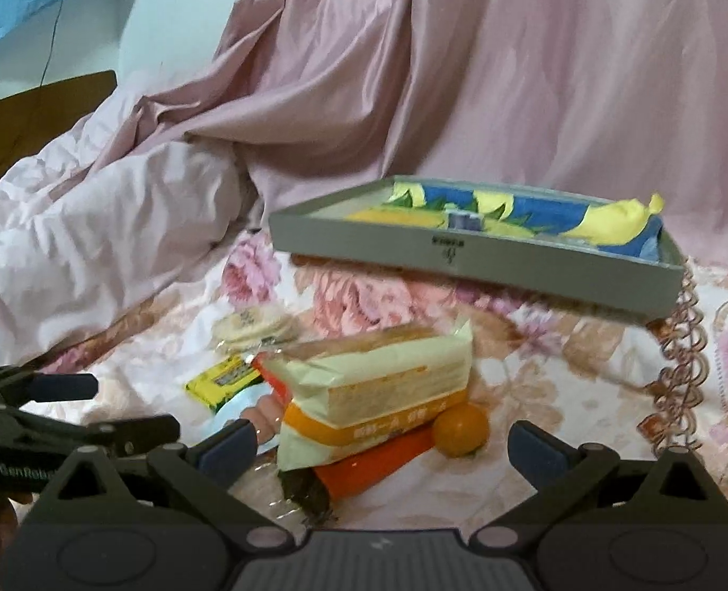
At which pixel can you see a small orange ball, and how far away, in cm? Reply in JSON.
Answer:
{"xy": [461, 423], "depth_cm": 22.0}

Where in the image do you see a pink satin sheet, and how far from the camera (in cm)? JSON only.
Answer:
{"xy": [537, 78], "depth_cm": 46.4}

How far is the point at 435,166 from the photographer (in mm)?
587

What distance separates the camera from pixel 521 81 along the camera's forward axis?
48.3 centimetres

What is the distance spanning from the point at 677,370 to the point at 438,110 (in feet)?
1.647

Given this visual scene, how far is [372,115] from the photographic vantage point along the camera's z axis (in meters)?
0.497

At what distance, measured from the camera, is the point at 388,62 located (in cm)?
46.5

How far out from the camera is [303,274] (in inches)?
15.27

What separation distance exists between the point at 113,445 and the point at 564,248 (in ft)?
0.880

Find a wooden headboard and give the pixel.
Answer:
[23, 115]

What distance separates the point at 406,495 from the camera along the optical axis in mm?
203

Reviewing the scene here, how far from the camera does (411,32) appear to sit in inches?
17.23

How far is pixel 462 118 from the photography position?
554 mm

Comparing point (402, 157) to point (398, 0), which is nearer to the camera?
point (398, 0)

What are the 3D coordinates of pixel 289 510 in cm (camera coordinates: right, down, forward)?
(-4.4, 12.2, 19.9)

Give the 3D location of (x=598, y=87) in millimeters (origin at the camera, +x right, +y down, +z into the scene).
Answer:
(305, -287, 401)

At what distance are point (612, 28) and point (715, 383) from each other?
0.453 meters

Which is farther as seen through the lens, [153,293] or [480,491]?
[153,293]

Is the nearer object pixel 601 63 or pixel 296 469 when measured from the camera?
pixel 296 469

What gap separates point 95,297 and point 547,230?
0.489 m
